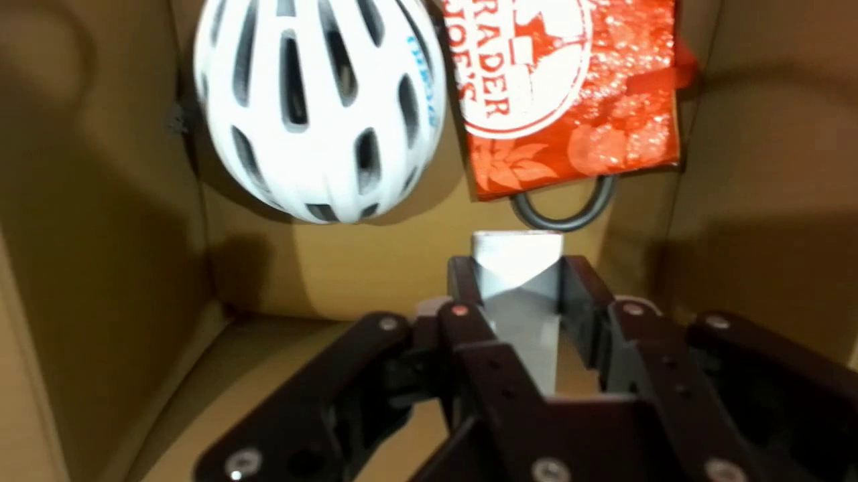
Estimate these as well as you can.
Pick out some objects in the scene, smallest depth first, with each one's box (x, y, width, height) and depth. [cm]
- white bicycle helmet: [194, 0, 252, 224]; 36.6 cm
- red Trader Joe's bag: [443, 0, 247, 200]; 45.3 cm
- cardboard box: [0, 0, 858, 482]; 46.7 cm
- black ring: [511, 176, 106, 56]; 53.4 cm

